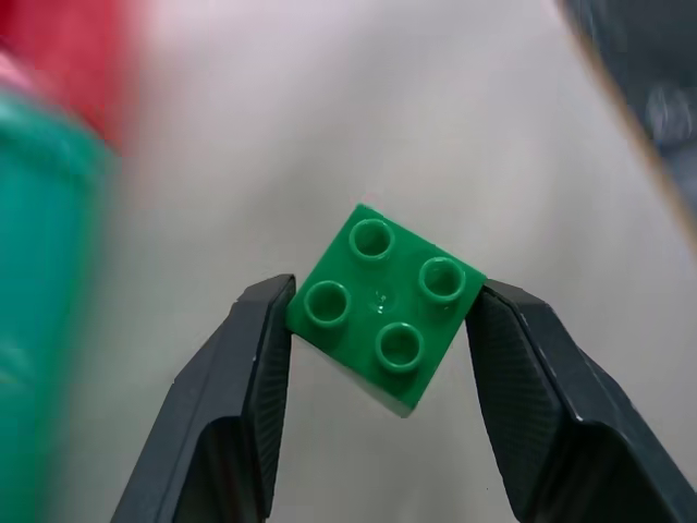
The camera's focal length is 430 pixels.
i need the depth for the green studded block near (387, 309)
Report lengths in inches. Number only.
3.4
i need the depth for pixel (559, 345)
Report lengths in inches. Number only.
2.7
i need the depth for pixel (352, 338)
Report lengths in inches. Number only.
3.3
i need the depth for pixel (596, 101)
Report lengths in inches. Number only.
7.1
